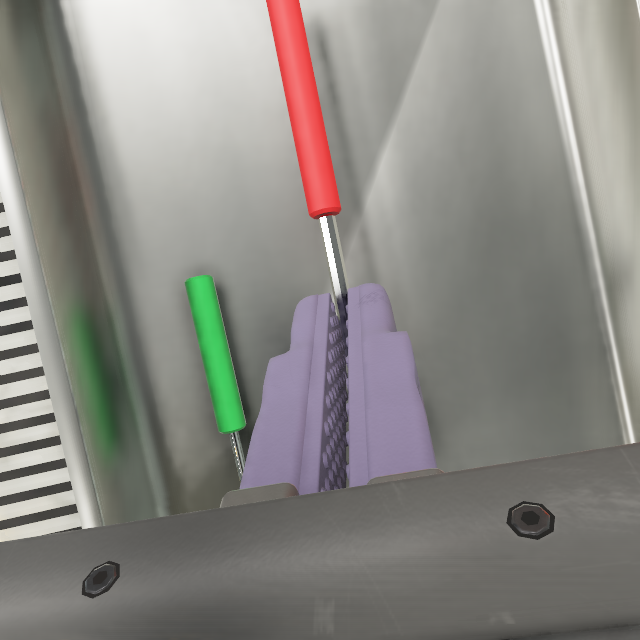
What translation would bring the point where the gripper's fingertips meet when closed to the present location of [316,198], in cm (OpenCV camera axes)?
(-0.9, -3.5, -0.3)

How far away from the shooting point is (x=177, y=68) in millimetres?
203

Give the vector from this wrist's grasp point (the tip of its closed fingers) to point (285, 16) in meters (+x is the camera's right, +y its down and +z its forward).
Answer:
(-0.018, -0.087, -0.001)

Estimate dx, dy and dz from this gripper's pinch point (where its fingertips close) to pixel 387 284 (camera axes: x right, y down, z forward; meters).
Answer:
(0.019, -0.014, 0.056)

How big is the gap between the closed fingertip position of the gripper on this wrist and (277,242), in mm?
66

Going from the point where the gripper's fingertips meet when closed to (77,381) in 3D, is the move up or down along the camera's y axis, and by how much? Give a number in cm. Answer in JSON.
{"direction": "down", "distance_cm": 1.9}

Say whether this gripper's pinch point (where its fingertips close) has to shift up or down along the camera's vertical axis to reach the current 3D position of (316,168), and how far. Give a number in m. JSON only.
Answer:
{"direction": "up", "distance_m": 0.043}

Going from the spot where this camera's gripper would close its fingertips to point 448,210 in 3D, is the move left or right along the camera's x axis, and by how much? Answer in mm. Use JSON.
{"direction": "right", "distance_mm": 43}

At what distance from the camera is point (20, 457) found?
211 millimetres

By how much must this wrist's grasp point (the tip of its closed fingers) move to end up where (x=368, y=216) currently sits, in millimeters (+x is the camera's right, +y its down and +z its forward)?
(11, -41, 55)

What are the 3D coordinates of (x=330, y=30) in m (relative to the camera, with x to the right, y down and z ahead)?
(0.004, -0.113, 0.204)

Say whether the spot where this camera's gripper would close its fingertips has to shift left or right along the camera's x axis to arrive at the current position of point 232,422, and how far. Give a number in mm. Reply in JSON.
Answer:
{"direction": "left", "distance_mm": 41}

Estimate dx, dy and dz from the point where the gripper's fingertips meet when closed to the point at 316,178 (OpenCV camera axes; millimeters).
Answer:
(-9, -40, -3)

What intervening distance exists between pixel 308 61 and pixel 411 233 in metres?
0.080

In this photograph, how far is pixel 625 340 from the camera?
0.674ft

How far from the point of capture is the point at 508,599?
49 millimetres

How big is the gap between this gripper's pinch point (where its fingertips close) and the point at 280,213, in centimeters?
7.2

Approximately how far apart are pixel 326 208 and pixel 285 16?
5.7cm

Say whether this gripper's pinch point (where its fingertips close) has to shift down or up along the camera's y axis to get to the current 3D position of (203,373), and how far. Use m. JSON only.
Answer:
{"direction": "down", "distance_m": 0.021}

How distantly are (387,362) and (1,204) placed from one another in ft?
0.587
